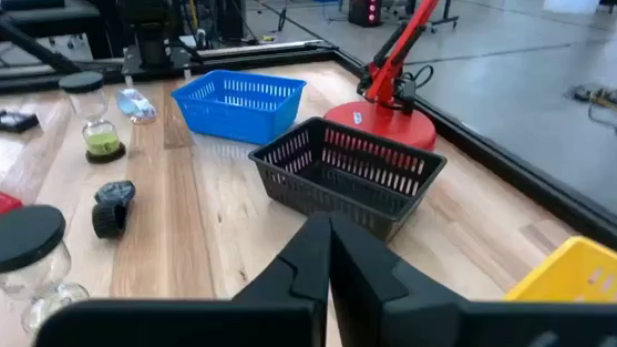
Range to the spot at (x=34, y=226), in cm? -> 18.9 centimeters
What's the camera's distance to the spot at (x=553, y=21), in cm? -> 472.9 centimeters
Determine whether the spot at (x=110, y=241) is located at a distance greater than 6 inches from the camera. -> Yes
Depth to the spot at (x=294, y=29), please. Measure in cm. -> 413.1 centimeters
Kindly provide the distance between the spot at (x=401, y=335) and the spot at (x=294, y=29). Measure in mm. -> 4420 millimeters
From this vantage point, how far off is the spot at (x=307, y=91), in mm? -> 632 millimeters
